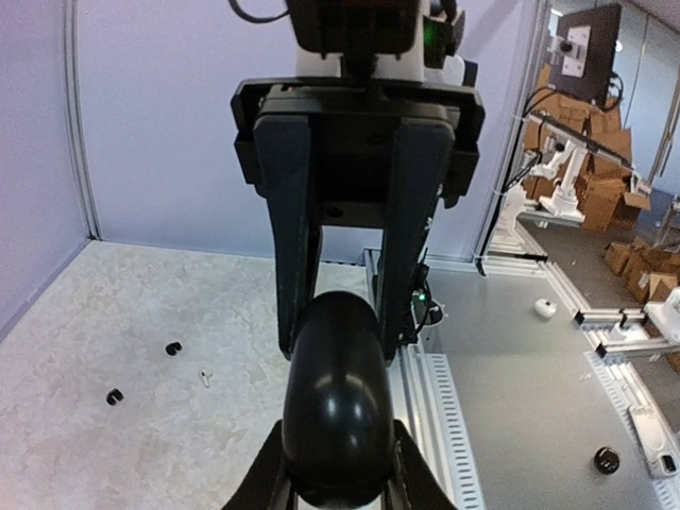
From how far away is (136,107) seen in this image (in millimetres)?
687

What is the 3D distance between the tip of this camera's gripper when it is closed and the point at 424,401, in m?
0.482

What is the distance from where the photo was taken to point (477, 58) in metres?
0.642

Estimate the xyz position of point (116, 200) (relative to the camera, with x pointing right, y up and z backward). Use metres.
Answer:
(-0.566, 0.126, -0.806)

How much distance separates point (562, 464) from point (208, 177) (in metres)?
0.885

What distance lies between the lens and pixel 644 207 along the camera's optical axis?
335.4 cm

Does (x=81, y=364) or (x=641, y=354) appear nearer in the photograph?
(x=81, y=364)

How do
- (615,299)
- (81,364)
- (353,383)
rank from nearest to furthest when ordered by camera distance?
(353,383) < (81,364) < (615,299)

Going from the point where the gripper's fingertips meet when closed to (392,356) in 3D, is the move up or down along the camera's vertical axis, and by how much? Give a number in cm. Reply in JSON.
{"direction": "up", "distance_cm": 1.8}

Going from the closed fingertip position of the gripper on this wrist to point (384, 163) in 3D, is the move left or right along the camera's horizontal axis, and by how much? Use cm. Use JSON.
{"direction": "right", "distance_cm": 1.9}

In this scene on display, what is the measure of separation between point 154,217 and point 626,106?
16.104 ft

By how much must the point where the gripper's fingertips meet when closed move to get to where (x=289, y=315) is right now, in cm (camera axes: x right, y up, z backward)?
(-1.5, 3.3, -1.6)

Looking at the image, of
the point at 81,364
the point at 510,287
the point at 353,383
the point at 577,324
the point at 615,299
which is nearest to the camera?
the point at 353,383

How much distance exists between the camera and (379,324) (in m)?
0.113

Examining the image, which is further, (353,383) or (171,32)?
(171,32)

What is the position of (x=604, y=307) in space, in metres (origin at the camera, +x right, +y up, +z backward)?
(1.955, -0.424, -2.129)

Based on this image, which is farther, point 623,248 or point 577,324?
point 623,248

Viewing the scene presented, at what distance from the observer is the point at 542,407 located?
0.508 meters

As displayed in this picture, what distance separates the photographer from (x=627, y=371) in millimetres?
573

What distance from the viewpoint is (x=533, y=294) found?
793 mm

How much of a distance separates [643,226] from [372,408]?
17.490ft

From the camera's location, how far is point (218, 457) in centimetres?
40.3

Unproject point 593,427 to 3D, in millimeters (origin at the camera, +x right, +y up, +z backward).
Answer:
(444, -308, -464)

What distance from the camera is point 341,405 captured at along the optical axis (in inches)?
2.74

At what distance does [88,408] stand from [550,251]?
3.239 meters

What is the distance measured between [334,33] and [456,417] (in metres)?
0.547

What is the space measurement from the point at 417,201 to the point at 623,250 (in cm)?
349.1
